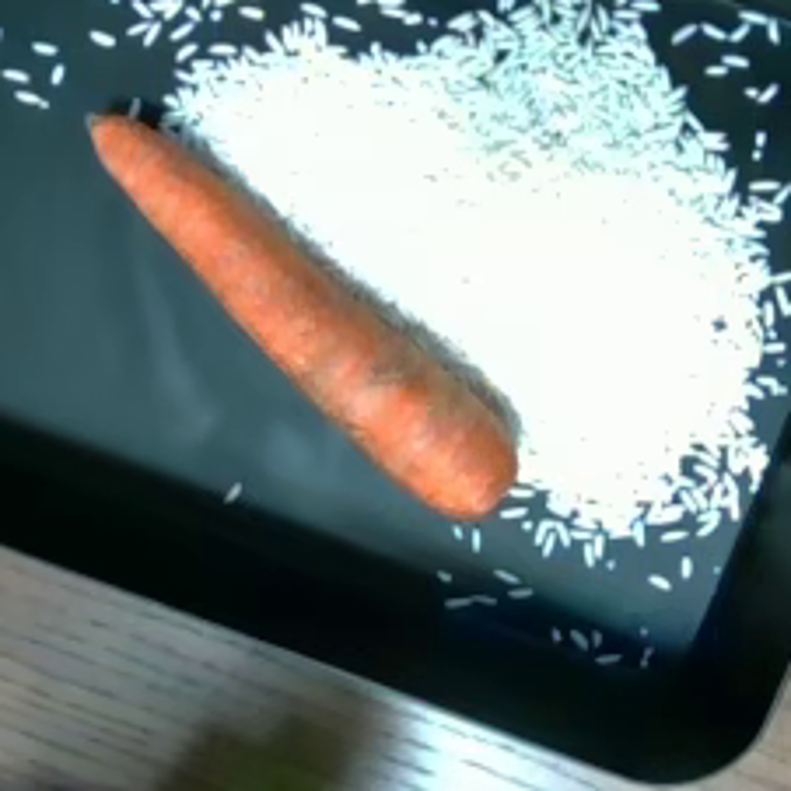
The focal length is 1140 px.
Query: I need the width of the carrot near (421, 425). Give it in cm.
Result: 2.4 centimetres or so.
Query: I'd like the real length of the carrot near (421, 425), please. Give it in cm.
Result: Around 13.4 centimetres long.
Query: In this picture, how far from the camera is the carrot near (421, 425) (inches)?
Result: 10.5 inches.
